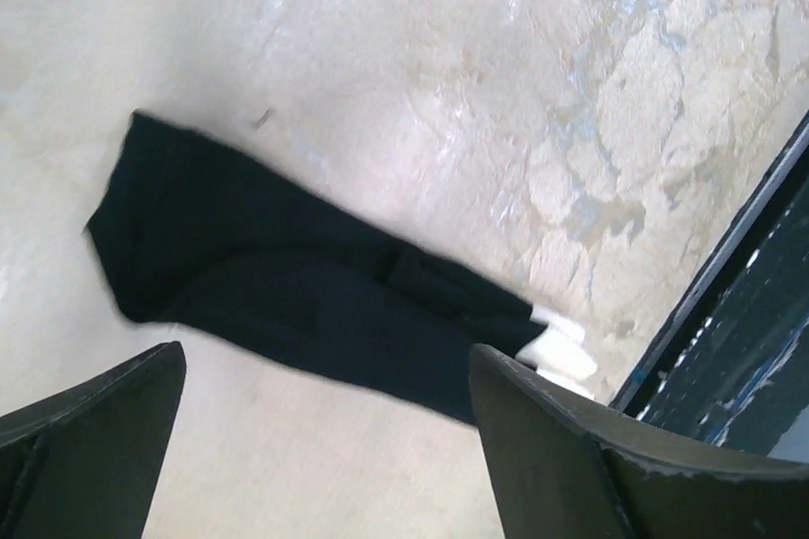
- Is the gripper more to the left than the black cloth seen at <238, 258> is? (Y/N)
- N.
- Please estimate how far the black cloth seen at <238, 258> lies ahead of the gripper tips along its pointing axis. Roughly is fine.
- Approx. 6 centimeters.
